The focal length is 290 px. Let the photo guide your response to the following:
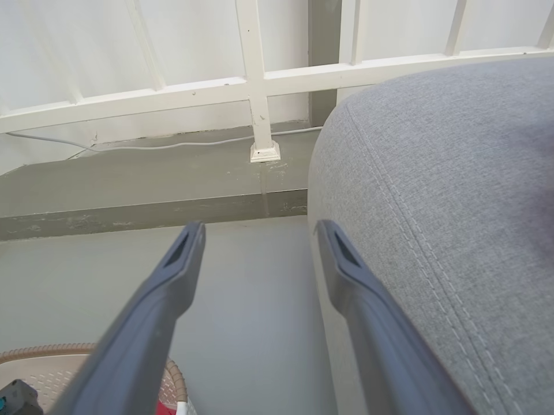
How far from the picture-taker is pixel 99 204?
23.32 inches

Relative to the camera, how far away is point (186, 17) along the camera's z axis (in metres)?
0.680

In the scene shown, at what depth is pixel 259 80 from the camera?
56.0 centimetres

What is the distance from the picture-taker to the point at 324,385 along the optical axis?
0.388 metres

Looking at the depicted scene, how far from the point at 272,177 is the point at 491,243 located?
1.615 feet

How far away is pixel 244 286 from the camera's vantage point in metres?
0.506

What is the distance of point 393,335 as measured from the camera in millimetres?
68

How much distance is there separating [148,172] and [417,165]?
24.94 inches

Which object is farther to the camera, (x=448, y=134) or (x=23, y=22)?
(x=23, y=22)

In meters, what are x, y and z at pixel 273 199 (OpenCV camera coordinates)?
(-0.007, -0.017, 0.591)

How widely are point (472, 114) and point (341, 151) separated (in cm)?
10.0

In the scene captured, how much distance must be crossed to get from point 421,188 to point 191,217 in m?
0.510

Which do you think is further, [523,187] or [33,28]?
[33,28]

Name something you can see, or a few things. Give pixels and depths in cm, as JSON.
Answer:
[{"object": "seat", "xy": [459, 202], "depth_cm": 16.6}, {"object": "white railing", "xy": [251, 86], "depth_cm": 56.5}, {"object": "raised step", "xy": [112, 184], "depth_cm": 64.8}]

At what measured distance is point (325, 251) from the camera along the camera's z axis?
0.097 m

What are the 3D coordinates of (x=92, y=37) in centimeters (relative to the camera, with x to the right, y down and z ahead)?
(-48.6, -45.1, 68.6)

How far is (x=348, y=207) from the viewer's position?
0.229 m

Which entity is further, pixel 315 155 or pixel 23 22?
pixel 23 22
